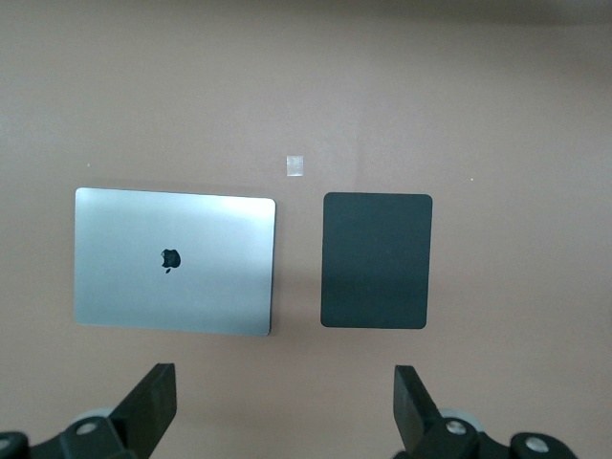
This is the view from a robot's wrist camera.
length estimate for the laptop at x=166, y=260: 30.1 cm
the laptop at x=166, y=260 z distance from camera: 55.8 cm
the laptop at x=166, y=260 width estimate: 20.7 cm
